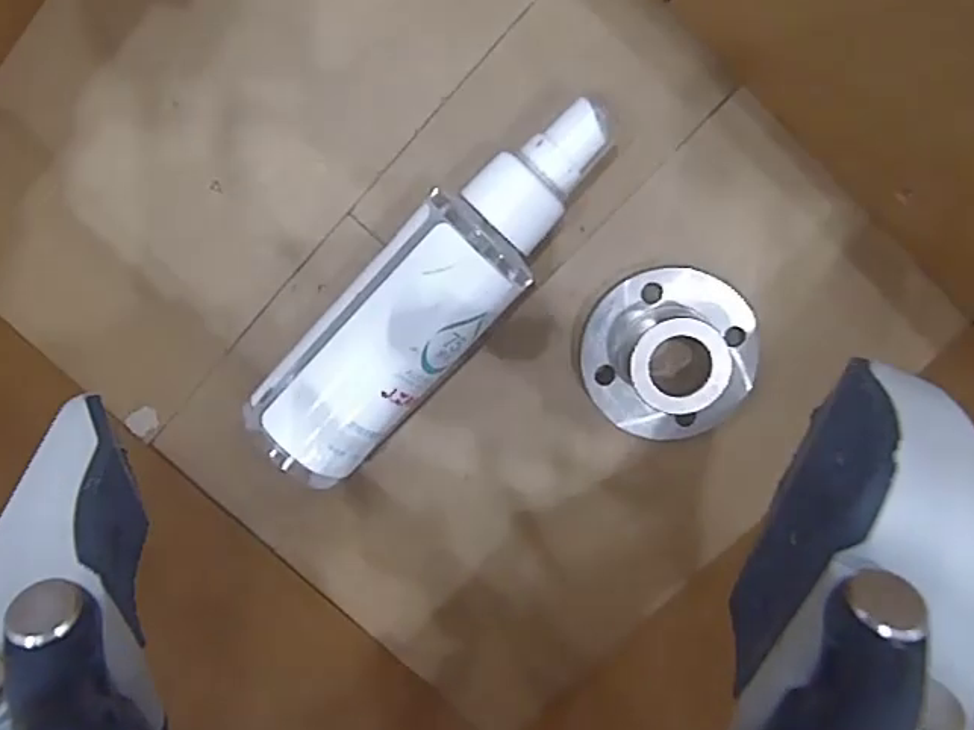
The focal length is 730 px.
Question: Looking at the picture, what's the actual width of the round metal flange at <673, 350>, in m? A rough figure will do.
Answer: 0.06 m

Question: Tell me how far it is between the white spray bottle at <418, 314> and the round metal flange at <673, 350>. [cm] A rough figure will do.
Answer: 8 cm

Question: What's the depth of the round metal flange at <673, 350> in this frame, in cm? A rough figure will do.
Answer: 23 cm

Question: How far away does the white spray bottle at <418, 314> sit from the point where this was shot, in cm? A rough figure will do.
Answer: 21 cm

